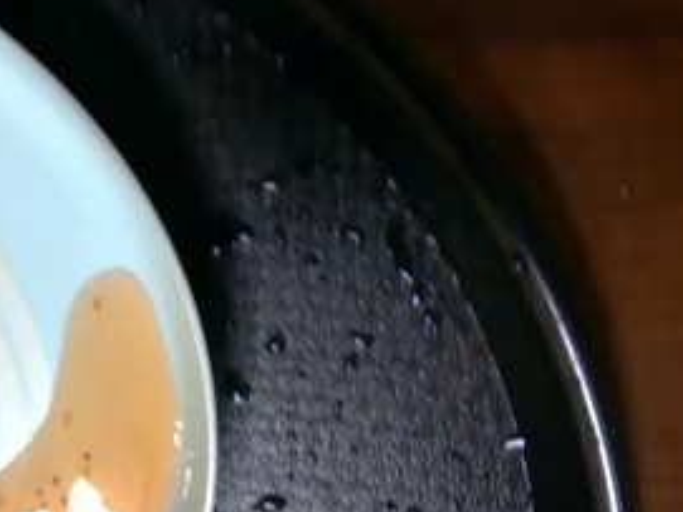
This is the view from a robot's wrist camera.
The point at (28, 334) is at a depth of 15.9 centimeters.
Relative to the camera, the point at (422, 422) sits at a depth of 17.3 centimeters.
From the point at (585, 366) to the point at (64, 210) it is 10.8 centimeters.
The camera's distance to the point at (472, 314) comes out to 16.9 centimeters.
The point at (215, 253) is at a depth of 16.5 centimeters.
The distance separating the point at (545, 44) and the point at (422, 422) is roughly 7.9 centimeters.
The camera sees the point at (585, 366) at a depth of 16.7 centimeters.
Measured point to point, the point at (472, 314) and the point at (28, 334) are 9.0 centimeters apart.
